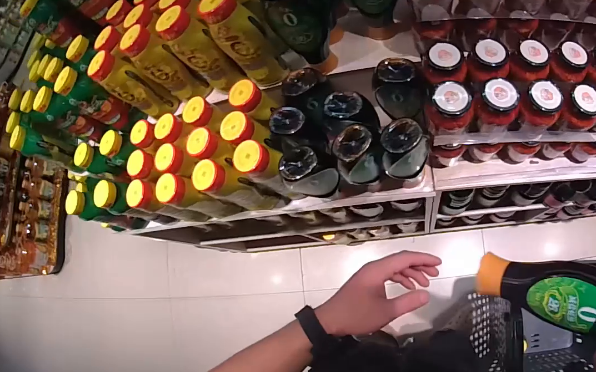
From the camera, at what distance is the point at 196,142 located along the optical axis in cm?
57.8

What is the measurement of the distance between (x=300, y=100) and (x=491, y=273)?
40.9cm

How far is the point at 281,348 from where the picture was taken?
14.57 inches

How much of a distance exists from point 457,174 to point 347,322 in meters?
0.41

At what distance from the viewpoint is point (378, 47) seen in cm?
57.4

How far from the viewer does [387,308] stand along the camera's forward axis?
0.36 m

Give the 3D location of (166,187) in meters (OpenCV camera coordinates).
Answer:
(-0.237, -0.004, 0.588)

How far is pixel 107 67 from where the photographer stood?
20.90 inches

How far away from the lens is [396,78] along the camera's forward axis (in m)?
0.50

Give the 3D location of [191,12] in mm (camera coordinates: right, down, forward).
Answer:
(-189, -285, 499)

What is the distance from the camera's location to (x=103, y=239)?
215.1 cm

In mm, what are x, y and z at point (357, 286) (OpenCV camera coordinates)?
(68, 118, 388)

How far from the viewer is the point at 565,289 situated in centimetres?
27.9

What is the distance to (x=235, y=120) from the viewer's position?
1.815 feet
